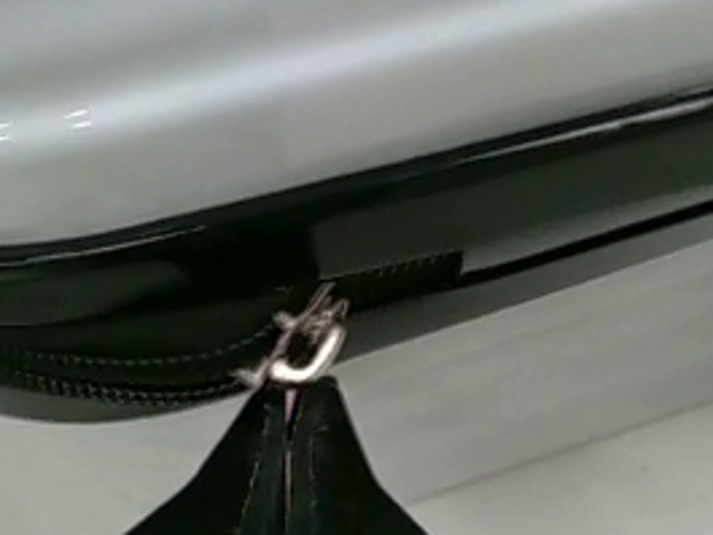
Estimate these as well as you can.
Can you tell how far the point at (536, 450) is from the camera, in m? Around 0.246 m.
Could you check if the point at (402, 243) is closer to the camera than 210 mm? Yes.
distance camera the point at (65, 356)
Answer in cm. Around 13.7 cm.
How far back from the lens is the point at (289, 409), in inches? Around 5.3 in.
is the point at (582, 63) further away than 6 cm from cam Yes.
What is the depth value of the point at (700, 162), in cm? Around 13.5 cm.
